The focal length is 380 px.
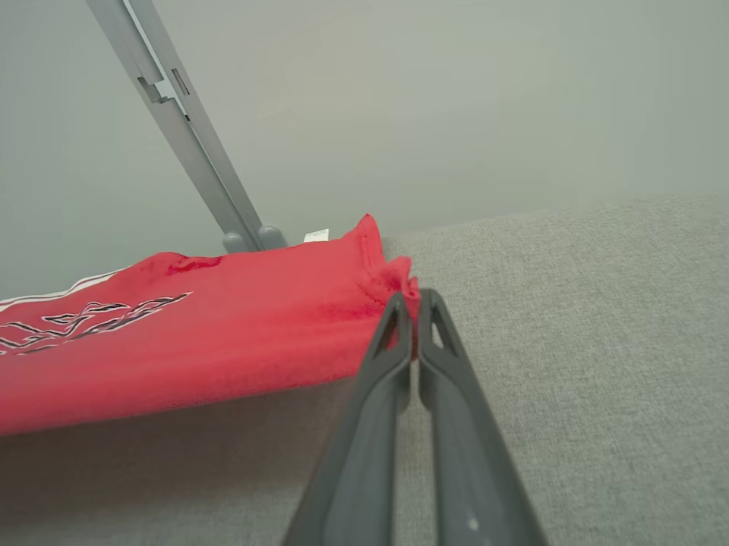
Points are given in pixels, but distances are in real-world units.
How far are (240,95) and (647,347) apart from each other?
573 millimetres

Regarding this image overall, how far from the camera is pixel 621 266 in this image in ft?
0.765

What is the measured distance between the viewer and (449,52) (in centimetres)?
49.6

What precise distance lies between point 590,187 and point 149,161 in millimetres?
727

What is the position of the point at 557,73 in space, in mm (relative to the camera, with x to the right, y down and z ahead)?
(272, -284, 501)

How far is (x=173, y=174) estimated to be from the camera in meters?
0.634

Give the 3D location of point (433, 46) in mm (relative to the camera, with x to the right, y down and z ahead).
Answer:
(94, -305, 493)

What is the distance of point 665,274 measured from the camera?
21.9 centimetres

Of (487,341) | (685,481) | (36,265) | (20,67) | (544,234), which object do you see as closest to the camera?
(685,481)

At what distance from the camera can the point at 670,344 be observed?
0.181m

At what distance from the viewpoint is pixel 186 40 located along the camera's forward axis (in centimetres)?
51.1

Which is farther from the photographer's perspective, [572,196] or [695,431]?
[572,196]

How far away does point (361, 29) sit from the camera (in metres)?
0.487

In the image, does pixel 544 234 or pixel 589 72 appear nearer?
pixel 544 234

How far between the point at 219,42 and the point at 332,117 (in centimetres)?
17.3

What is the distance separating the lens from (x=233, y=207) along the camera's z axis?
2.198 ft

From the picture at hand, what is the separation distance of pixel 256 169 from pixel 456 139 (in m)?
0.324

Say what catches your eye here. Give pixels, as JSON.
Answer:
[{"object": "small white tag", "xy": [314, 235]}]
